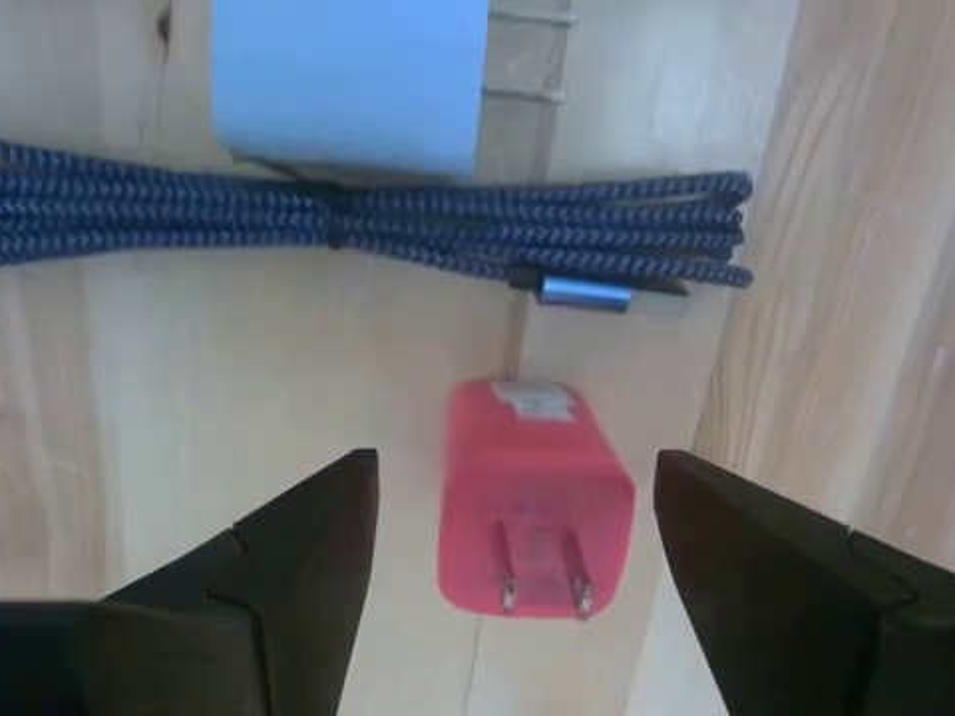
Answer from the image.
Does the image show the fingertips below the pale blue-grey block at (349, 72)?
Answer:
Yes.
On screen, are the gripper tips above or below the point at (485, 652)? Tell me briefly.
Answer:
The gripper tips appear above the point at (485, 652) in the image.
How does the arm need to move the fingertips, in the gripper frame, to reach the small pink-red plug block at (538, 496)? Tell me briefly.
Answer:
Shift 0.3 cm to the right, 0.5 cm down and 0.1 cm forward.
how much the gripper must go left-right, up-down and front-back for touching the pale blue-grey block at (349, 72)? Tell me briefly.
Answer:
The move is 2.8 cm to the left, 6.3 cm up and 1.6 cm forward.
